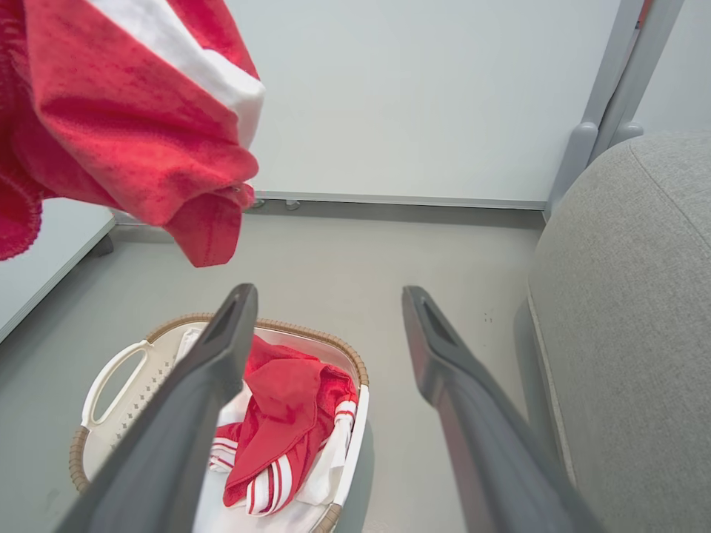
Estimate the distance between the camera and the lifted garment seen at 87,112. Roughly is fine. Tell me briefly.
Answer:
Estimated at 105 mm.
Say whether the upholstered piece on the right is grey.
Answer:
Yes, it's grey.
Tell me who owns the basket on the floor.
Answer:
The photo can't show who owns the basket.
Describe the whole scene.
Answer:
Two dark gripper fingers reach over a grey floor, where a light-coloured basket holds red and white clothing. Another red and white piece of fabric hangs at the upper left. White panels stand behind, and a grey upholstered piece is on the right.
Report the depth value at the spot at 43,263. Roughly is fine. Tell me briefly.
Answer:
604 mm.
